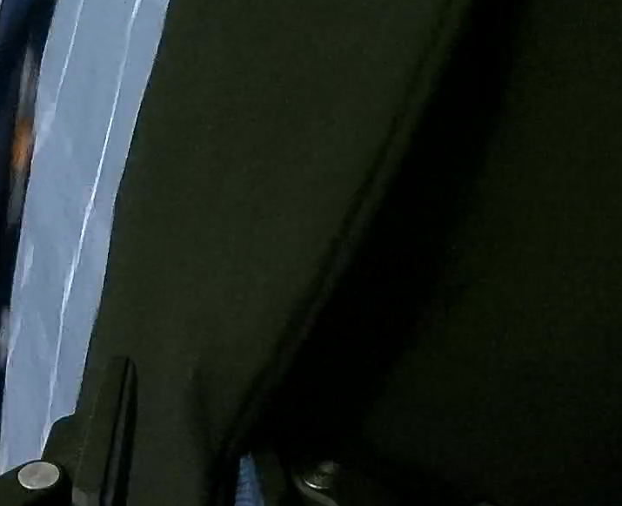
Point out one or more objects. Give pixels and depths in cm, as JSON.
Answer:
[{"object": "black pants", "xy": [484, 165], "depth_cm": 8.0}]

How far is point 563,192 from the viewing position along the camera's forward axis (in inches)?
2.81

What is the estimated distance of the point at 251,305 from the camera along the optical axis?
4.00 inches

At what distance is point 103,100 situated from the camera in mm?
229

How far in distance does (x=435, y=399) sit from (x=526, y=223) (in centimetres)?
3.2

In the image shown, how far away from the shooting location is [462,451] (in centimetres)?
8.3

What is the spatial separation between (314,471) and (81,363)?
19.2cm

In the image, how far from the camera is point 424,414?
8.9 cm

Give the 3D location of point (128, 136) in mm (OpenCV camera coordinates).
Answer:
(-71, -47, 200)

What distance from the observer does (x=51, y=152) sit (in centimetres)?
30.9

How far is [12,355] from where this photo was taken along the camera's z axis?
39.8 centimetres

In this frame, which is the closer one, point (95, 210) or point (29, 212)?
point (95, 210)

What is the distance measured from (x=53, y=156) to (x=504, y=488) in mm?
312

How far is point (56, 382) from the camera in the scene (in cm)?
27.7

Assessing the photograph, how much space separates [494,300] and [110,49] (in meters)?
0.213

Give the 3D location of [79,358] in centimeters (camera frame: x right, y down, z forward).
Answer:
(-11.1, 5.3, 24.2)

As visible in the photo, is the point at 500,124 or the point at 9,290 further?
the point at 9,290

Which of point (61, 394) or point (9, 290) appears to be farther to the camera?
point (9, 290)
